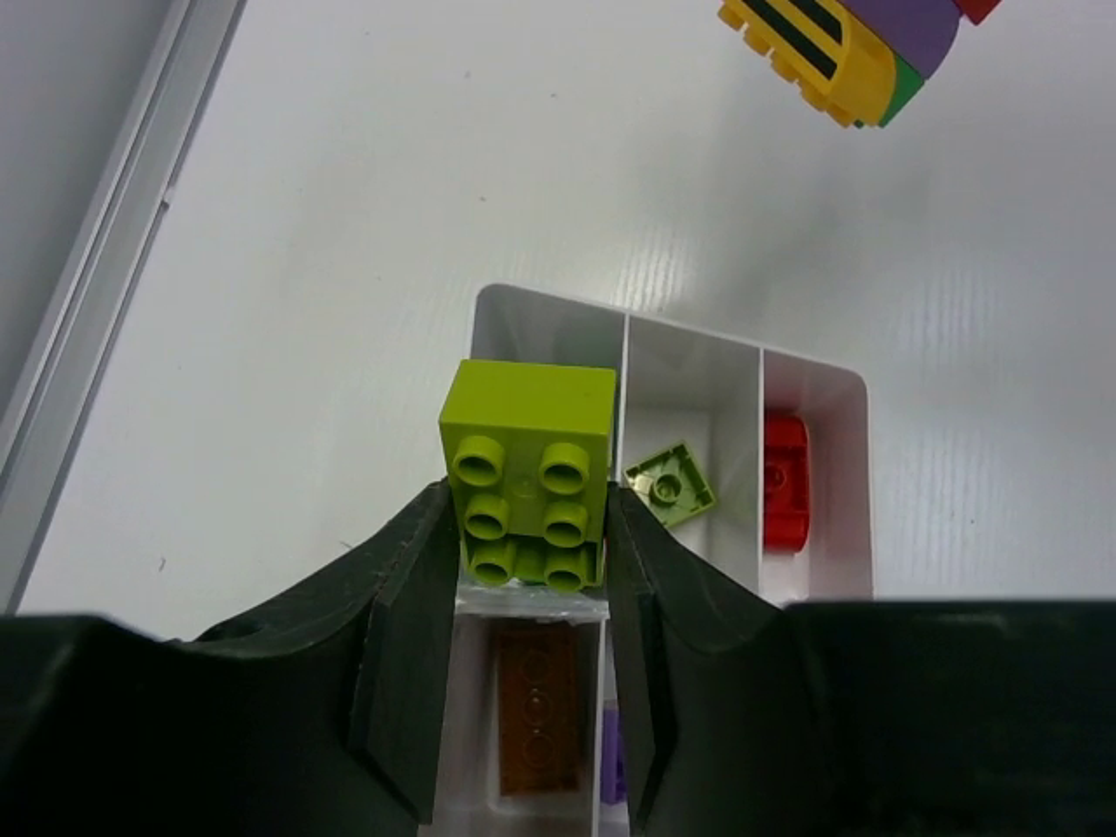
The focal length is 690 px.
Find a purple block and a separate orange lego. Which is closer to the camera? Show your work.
Purple block: at (916, 27), depth ≈ 20.1 cm
Separate orange lego: at (541, 757), depth ≈ 27.6 cm
Compare the depths: 20.1 < 27.6
Answer: purple block
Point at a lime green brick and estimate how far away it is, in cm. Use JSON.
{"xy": [525, 428], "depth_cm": 12.3}
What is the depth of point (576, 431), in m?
0.123
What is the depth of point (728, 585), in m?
0.091
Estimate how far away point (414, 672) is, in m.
0.099
